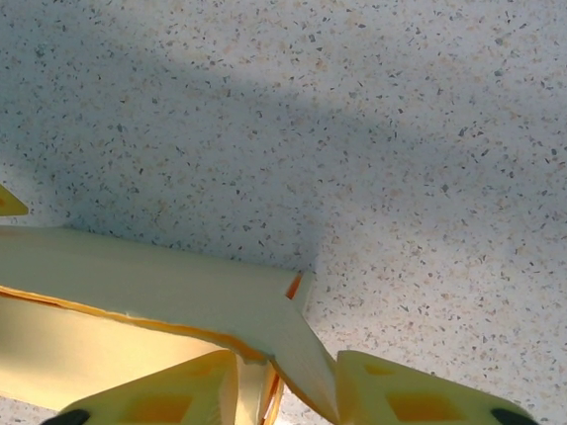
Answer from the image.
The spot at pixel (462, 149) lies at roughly 21.0 cm from the camera.
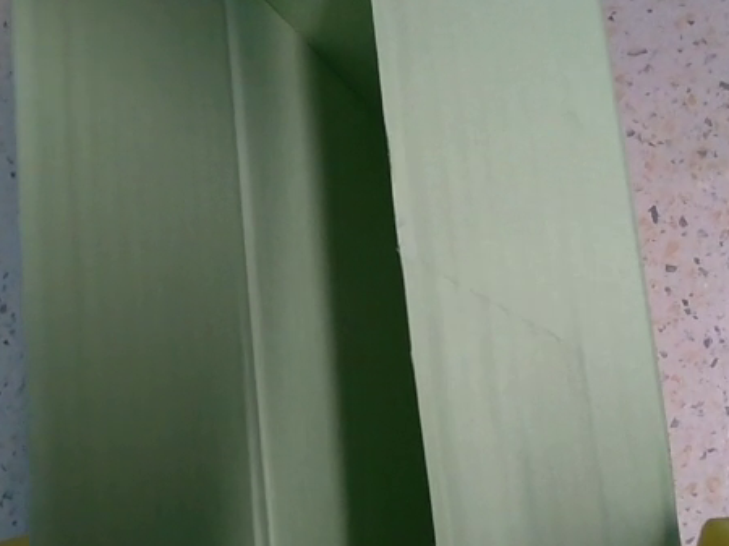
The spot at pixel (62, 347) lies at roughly 7.1 cm from the camera.
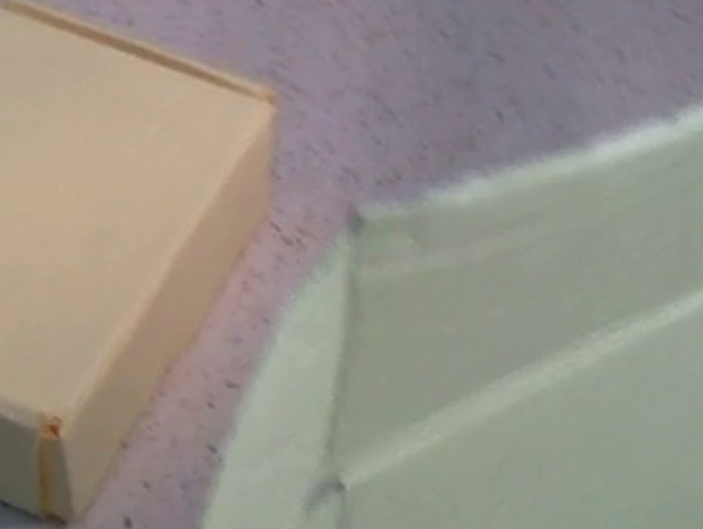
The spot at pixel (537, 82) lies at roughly 45.6 cm from the camera.
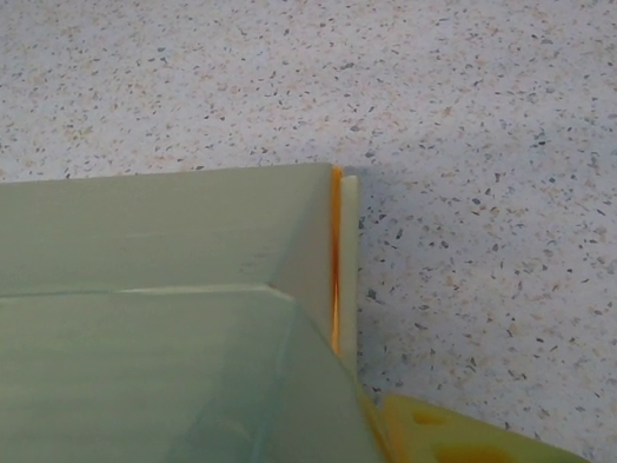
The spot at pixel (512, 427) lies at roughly 13.8 cm from the camera.
